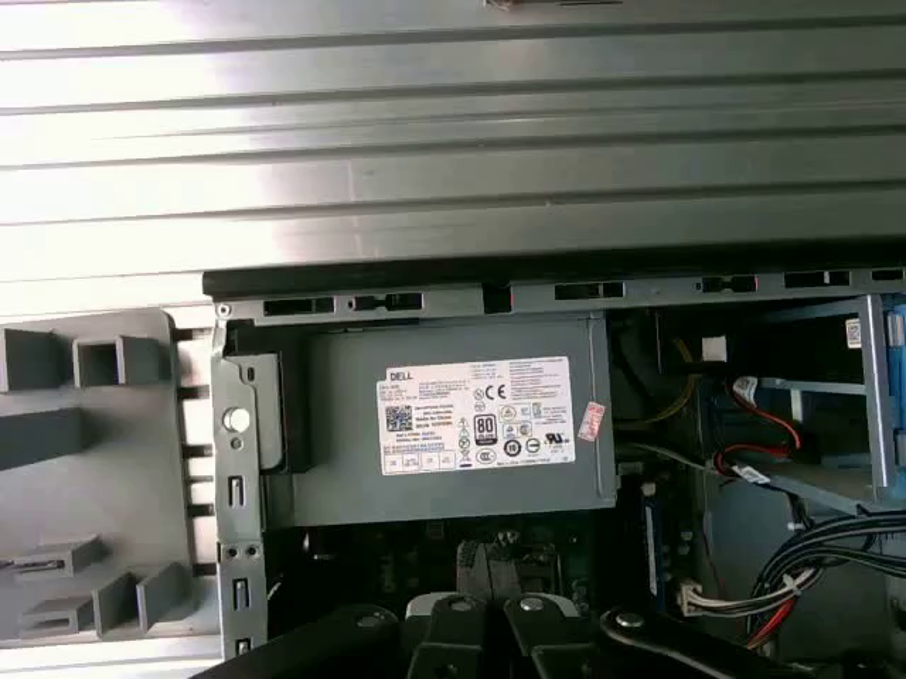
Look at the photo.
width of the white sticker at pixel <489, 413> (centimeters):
4.2
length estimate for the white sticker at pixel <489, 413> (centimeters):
7.7
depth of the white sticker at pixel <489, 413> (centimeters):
22.4
